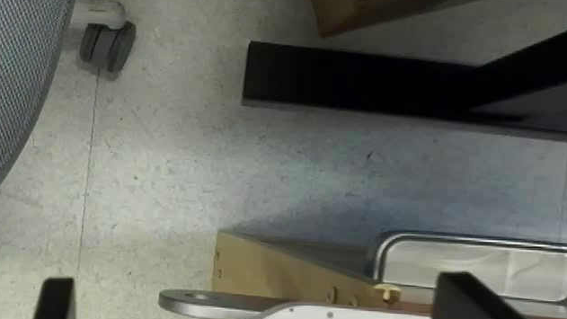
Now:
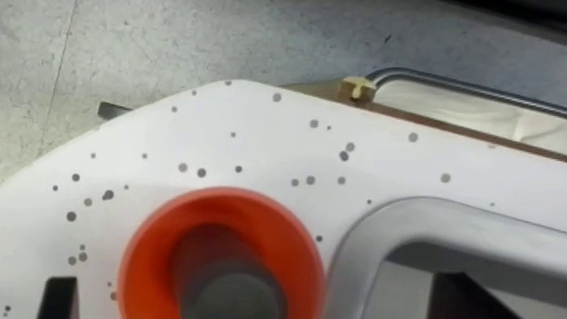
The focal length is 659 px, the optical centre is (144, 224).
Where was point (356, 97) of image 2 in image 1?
[387, 299]
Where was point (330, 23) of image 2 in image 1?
[315, 151]
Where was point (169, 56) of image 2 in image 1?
[178, 200]
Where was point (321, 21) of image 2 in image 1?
[307, 149]
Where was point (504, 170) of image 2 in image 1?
out of view
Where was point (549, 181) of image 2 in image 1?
out of view
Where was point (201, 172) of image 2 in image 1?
out of view
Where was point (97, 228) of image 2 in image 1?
out of view
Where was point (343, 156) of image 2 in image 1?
out of view
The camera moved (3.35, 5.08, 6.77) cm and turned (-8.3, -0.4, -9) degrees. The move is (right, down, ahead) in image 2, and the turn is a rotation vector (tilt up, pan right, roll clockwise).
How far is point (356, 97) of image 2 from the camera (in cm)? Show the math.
In image 1: (387, 299)
Lens distortion: small
Corrected for the turn = (387, 299) rotated by (8.3, 0.4, 9) degrees = (383, 241)
Shift in y = 241 - 97 = 144 px
Pixels from centre = 241 - 224 = 17 px
Depth = (focal length · move down - pixels from centre · move ahead) / shift = (659 · 5.08 - 17 · 6.77) / 144 = (3347.72 - 115.09) / 144 = 3232.63 / 144 = 22.4 cm
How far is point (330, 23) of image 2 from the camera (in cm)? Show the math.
In image 1: (315, 151)
Lens distortion: small
Corrected for the turn = (315, 151) rotated by (8.3, 0.4, 9) degrees = (341, 81)
Shift in y = 81 - 23 = 58 px
Pixels from centre = 81 - 224 = -143 px
Depth = (focal length · move down - pixels from centre · move ahead) / shift = (659 · 5.08 - (-143) · 6.77) / 58 = (3347.72 - (-968.11)) / 58 = 4315.83 / 58 = 74.4 cm
